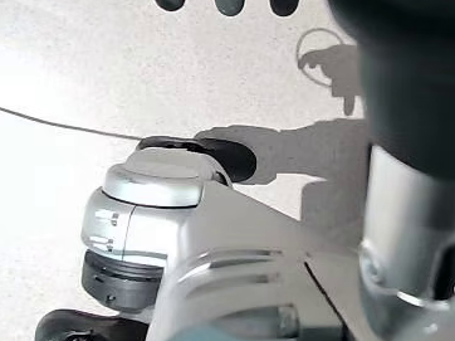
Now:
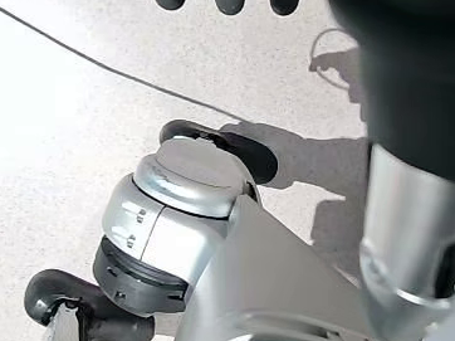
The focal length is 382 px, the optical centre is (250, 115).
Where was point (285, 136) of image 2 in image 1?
[257, 130]
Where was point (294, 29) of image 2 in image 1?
[243, 27]
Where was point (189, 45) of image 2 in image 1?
[144, 63]
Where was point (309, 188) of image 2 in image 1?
[293, 177]
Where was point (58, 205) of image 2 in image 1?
[48, 247]
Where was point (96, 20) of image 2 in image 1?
[47, 58]
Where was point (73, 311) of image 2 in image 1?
out of view
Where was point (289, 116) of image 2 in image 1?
[257, 110]
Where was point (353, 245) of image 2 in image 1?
[345, 220]
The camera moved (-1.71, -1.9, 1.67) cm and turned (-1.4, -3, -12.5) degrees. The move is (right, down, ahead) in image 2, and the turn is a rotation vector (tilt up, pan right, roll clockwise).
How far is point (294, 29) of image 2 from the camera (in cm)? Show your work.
Same point in image 1: (243, 27)
Lens distortion: small
Without the rotation = (243, 27) rotated by (1.4, 3, 12.5) degrees = (283, 20)
Parallax in x = 283 - 294 = -11 px
Pixels from centre = 283 - 250 = 33 px
Depth = (focal length · move right - pixels from centre · move ahead) / parallax = (382 · (-1.71) - 33 · 1.67) / (-11) = (-653.22 - 55.11) / (-11) = -708.33 / (-11) = 64.4 cm
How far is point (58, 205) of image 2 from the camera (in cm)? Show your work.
Same point in image 1: (48, 247)
Lens distortion: small
Without the rotation = (48, 247) rotated by (1.4, 3, 12.5) degrees = (52, 190)
Parallax in y = 190 - 205 = -15 px
Pixels from centre = 190 - 115 = 75 px
Depth = (focal length · move down - pixels from centre · move ahead) / parallax = (382 · (-1.9) - 75 · 1.67) / (-15) = (-725.8 - 125.25) / (-15) = -851.05 / (-15) = 56.7 cm
